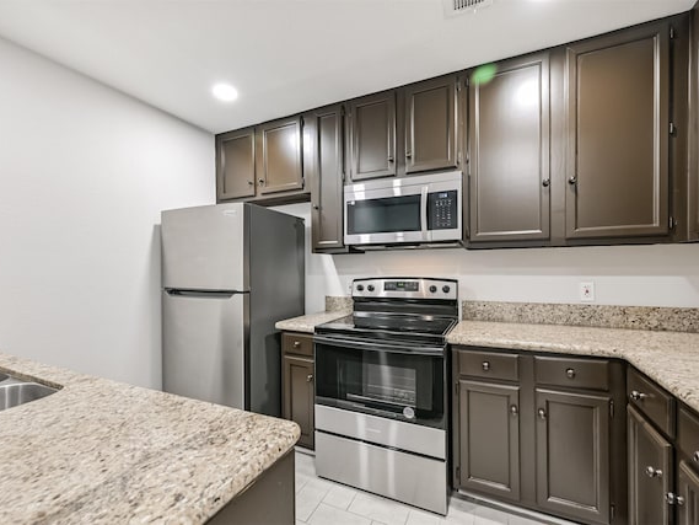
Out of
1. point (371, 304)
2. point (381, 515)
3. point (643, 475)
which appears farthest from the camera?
point (371, 304)

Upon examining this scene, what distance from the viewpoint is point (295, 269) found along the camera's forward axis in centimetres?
262

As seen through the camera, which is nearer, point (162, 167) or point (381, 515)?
point (381, 515)

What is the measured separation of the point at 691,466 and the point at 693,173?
130cm

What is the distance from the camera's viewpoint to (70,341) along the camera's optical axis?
6.35ft

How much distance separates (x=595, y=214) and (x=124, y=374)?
2.99 meters

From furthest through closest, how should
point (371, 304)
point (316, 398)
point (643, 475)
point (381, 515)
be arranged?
point (371, 304) → point (316, 398) → point (381, 515) → point (643, 475)

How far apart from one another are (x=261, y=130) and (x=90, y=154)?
117 centimetres

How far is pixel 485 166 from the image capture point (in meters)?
1.99

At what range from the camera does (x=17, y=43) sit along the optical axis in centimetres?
174

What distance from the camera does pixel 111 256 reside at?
2.15 meters

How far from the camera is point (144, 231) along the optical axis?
2362 millimetres

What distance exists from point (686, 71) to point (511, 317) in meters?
1.48

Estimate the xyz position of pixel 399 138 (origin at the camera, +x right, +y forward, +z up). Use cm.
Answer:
(33, 221, 81)

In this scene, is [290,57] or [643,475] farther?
[290,57]

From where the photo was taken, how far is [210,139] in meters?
2.91

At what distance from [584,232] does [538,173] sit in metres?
0.40

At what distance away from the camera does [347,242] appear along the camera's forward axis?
2.32 metres

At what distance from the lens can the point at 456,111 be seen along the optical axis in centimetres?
205

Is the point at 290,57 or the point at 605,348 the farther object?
the point at 290,57

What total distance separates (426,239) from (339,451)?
1350 mm

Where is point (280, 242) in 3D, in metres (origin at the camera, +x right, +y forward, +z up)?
(-0.50, 2.44, 0.14)

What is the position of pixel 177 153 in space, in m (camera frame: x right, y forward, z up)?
(-1.35, 2.62, 0.86)
